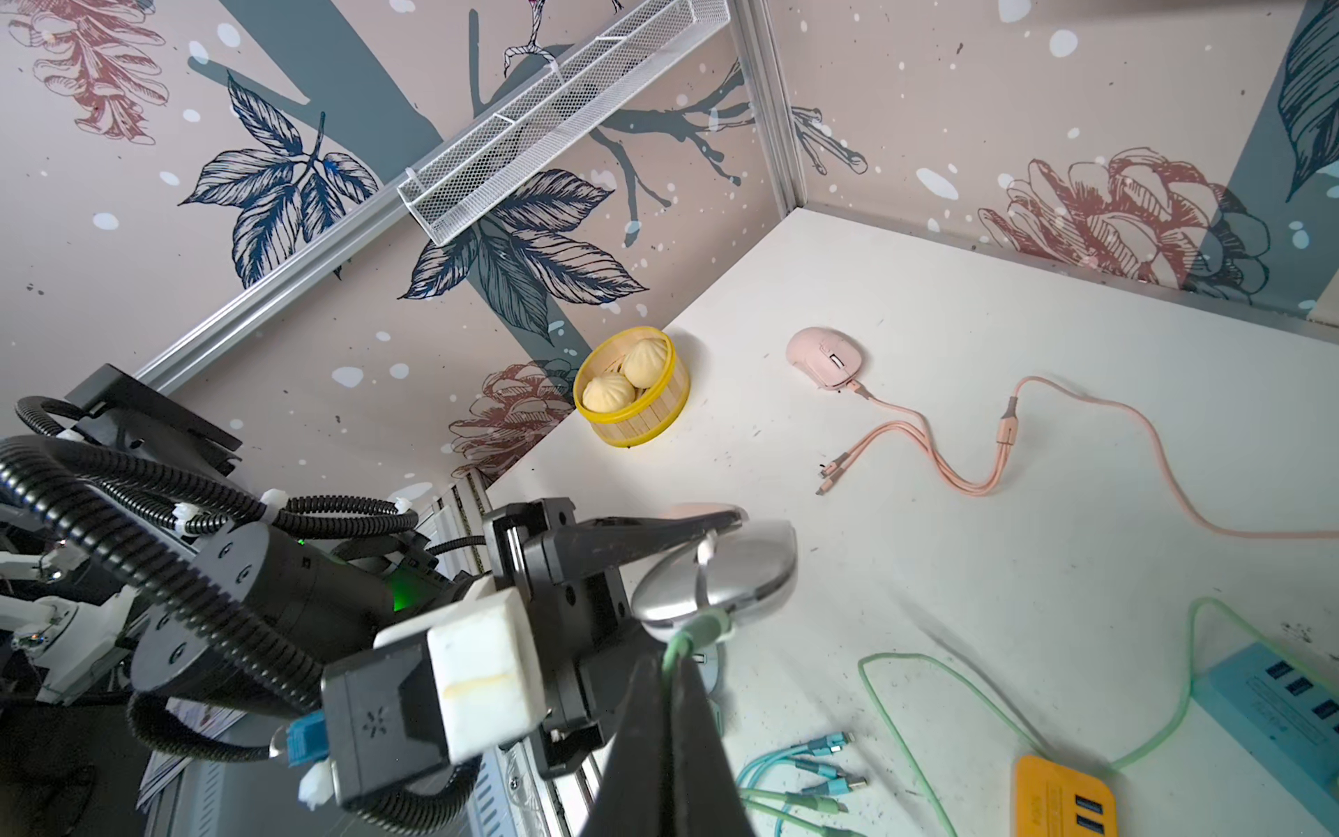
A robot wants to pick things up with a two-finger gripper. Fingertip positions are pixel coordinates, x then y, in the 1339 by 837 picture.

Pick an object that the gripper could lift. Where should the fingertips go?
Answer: [[814, 723], [824, 769]]

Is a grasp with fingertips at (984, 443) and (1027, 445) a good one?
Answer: Yes

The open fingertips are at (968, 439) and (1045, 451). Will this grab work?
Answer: Yes

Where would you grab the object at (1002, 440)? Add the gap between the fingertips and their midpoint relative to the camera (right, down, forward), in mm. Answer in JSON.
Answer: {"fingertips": [[983, 441], [1027, 450]], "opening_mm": 34, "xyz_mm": [314, 28, 436]}

